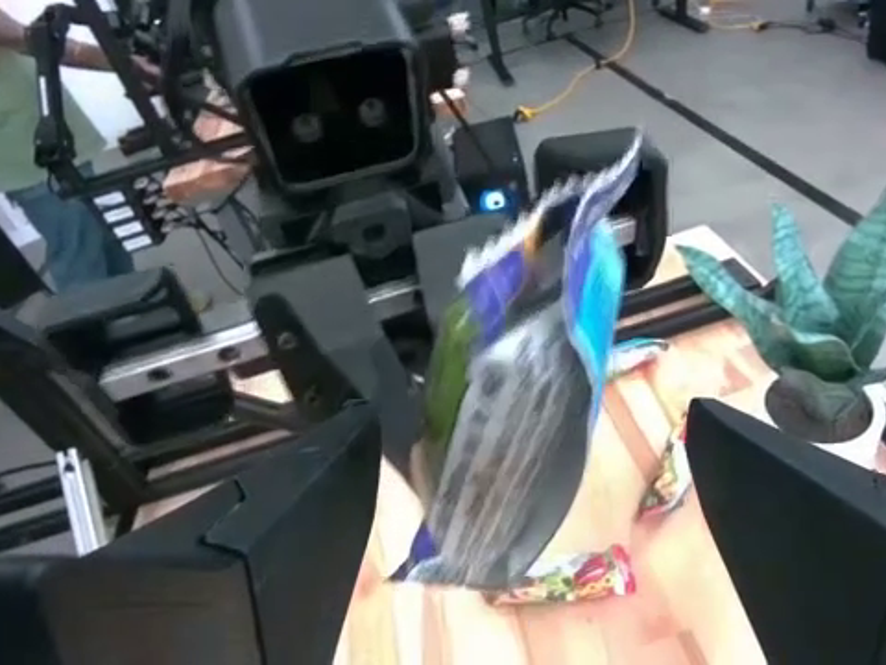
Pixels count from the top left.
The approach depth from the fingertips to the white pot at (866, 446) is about 11.8 in.
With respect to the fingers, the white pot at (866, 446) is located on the right.
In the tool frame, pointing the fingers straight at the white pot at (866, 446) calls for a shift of 10.9 in right and 7.3 in down.
